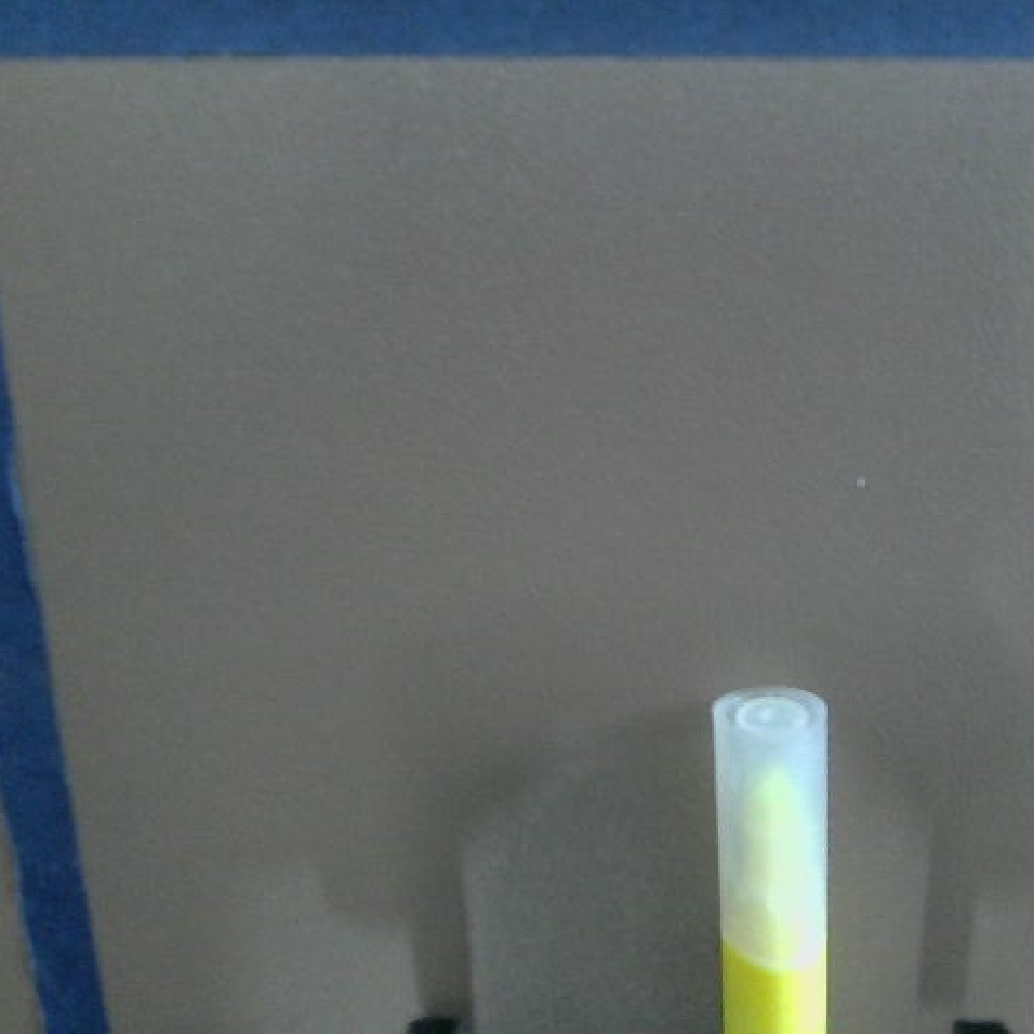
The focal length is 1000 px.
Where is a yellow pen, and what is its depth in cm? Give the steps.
Pixel: (771, 730)
Edges: (719, 863), (825, 859)
Apparent size = √((825 - 719)² + (863 - 859)²) = 106 px
Physical size ≈ 1.5 cm
Depth = focal length · physical size / apparent size = 1000 · 1.5 / 106 = 14.2 cm
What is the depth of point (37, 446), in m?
0.13
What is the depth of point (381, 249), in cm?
12.7
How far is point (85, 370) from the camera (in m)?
0.13
